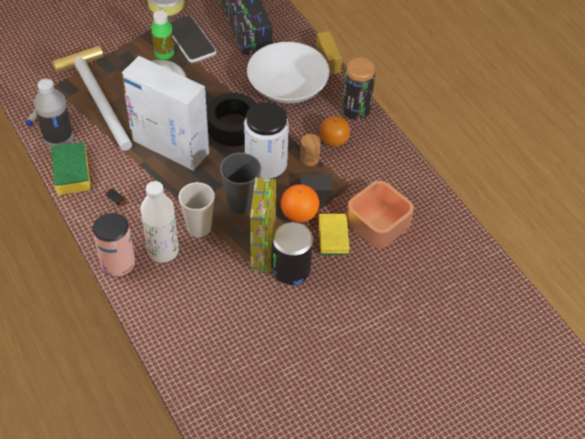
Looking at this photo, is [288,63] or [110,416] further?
[110,416]

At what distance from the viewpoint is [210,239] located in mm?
1915

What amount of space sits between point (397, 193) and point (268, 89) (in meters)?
0.421

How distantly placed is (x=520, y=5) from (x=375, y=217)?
1815 mm

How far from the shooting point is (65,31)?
2.262m

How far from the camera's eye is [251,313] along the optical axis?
181.5 cm

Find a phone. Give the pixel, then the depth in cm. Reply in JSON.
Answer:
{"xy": [191, 39], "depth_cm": 224.4}

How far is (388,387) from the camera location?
1.730m

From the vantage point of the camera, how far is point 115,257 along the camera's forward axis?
1.801 metres

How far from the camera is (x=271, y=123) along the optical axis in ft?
6.257

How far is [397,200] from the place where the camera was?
194.5cm

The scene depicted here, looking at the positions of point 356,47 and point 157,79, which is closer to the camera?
point 157,79

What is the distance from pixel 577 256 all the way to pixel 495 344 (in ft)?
3.697

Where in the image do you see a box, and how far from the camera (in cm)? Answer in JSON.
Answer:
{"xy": [166, 112], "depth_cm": 191.9}

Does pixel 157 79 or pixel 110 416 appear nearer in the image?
pixel 157 79

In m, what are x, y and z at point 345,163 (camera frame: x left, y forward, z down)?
(-0.113, 2.043, -0.118)

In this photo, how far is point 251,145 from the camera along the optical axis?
1.938 metres

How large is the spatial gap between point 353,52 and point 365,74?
1.318 metres

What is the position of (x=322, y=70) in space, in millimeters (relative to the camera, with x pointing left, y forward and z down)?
(-66, 2161, -331)
